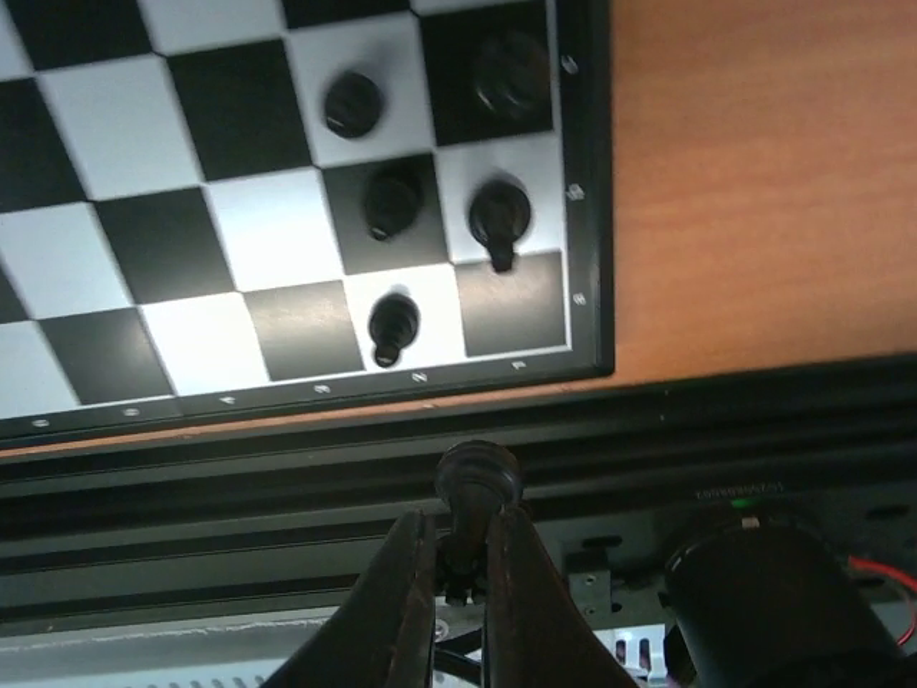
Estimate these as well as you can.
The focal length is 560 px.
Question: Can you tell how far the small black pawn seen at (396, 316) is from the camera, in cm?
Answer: approximately 16.5 centimeters

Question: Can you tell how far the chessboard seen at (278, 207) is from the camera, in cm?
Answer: approximately 15.3 centimeters

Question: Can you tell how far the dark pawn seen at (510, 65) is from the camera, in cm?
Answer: approximately 13.6 centimeters

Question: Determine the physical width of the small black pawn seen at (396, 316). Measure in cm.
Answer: approximately 1.4 centimeters

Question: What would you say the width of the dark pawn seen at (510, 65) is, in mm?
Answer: approximately 18 millimeters

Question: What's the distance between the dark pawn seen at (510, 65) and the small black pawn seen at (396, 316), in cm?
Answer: approximately 7.3 centimeters

